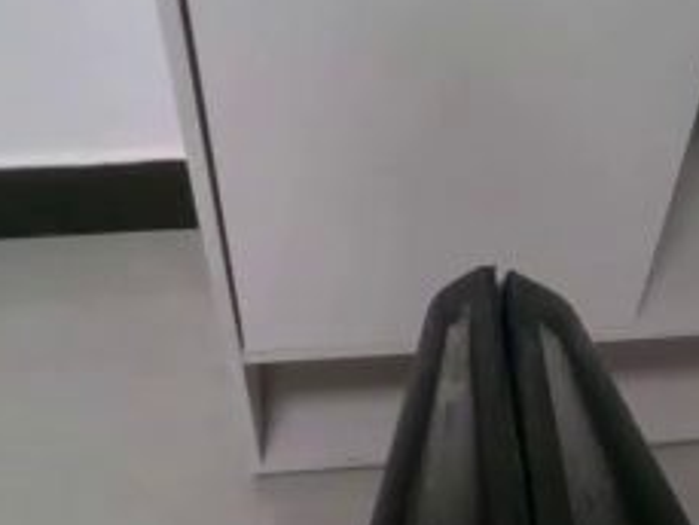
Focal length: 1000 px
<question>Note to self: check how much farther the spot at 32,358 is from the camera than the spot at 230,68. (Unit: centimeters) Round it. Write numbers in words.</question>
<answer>twenty-seven centimetres</answer>
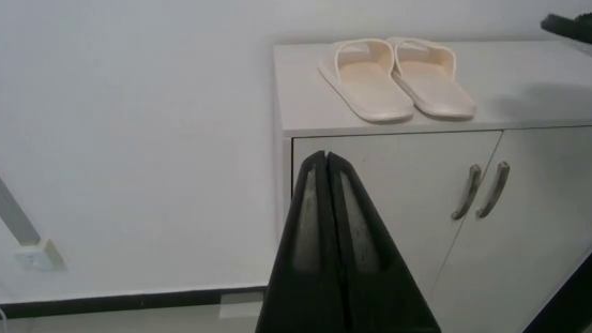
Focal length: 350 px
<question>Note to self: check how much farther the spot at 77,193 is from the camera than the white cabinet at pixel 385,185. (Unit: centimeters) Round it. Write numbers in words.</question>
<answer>twenty-five centimetres</answer>
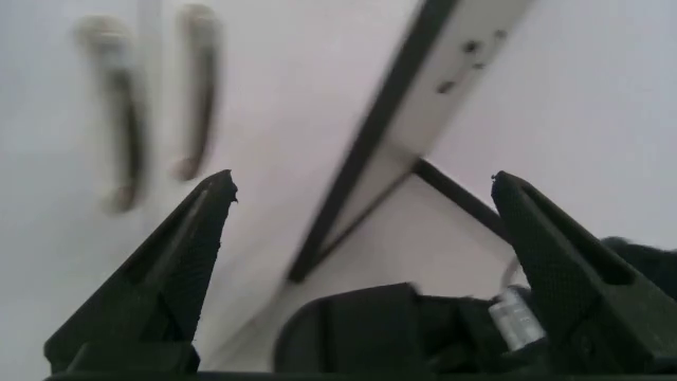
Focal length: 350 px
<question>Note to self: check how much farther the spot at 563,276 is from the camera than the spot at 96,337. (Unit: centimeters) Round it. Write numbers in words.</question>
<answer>two centimetres</answer>
